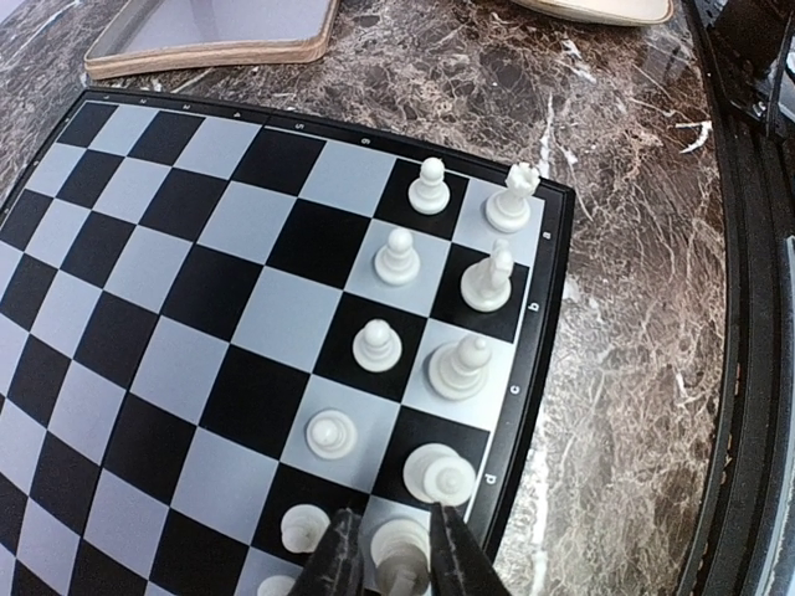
In order to align with the white pawn seen at (x=429, y=193), should the arm translate left or right?
=> In this image, the white pawn seen at (x=429, y=193) sits on the gripper's right.
How far from the tips of my gripper is the board seen at (x=191, y=286) in cm?
=> The gap from the gripper tips to the board seen at (x=191, y=286) is around 11.3 cm.
Project the fingertip-to-white pawn seen at (x=429, y=193) vector onto the approach axis: how long is it in cm?
=> The forward distance from the fingertips along the tool axis to the white pawn seen at (x=429, y=193) is 9.7 cm.
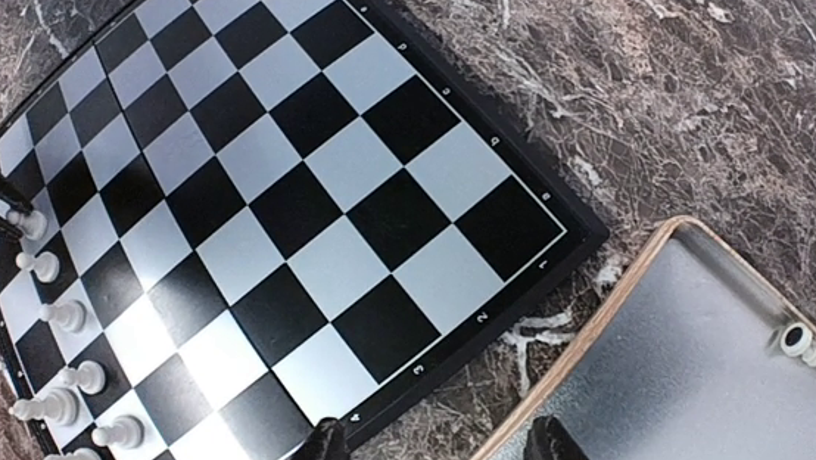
In order to align with the pawn seen at (x=44, y=264), should the arm translate left or right?
=> In this image, the pawn seen at (x=44, y=264) sits on the gripper's left.
How far from the tips of my gripper is the board seen at (x=299, y=221) in cm?
=> The gap from the gripper tips to the board seen at (x=299, y=221) is around 13.1 cm.
Project the fingertip-to-grey tray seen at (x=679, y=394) vector onto the approach axis: how long is it in cm?
=> The forward distance from the fingertips along the tool axis to the grey tray is 6.8 cm.
